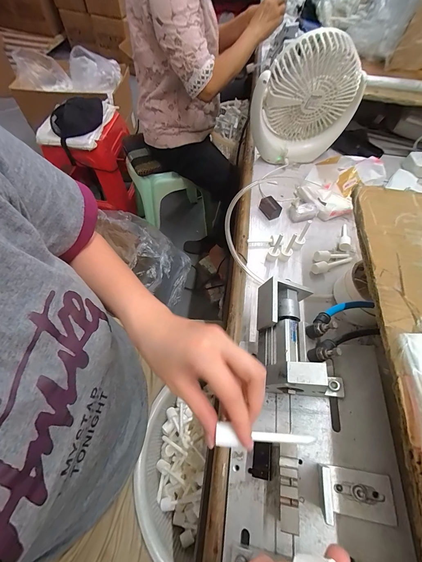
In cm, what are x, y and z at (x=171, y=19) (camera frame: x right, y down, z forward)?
(-8.8, -59.0, 57.3)

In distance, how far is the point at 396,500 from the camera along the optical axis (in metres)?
0.224

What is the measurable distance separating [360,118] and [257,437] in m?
0.861

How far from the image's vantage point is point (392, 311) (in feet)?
0.771

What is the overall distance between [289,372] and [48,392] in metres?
0.204

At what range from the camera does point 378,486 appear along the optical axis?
23.1cm

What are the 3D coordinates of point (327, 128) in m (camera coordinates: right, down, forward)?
(0.240, -0.316, 0.524)

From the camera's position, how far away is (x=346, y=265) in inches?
17.27

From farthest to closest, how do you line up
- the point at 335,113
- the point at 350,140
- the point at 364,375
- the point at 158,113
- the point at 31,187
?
the point at 158,113
the point at 350,140
the point at 335,113
the point at 364,375
the point at 31,187

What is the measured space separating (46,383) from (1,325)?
2.07 inches

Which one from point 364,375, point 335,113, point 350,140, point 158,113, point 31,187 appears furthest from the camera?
point 158,113

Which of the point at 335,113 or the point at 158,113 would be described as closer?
the point at 335,113

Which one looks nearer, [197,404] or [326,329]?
[197,404]

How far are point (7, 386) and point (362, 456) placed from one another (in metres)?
0.313

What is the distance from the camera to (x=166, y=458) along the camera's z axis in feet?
1.570

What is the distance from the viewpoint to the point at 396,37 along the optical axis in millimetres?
507

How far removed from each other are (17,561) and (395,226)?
448 mm

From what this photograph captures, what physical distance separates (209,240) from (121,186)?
1.650 ft

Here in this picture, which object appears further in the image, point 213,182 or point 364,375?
point 213,182

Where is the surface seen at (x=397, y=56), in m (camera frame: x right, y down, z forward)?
(0.392, -0.473, 0.535)

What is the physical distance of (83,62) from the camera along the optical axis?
1177mm

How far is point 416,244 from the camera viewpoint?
0.284 m

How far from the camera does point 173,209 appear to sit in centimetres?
160.6
